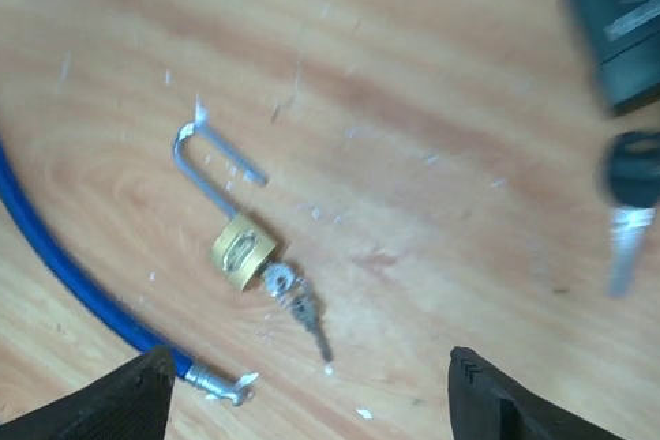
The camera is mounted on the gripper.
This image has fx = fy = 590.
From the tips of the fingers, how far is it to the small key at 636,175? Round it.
6 inches
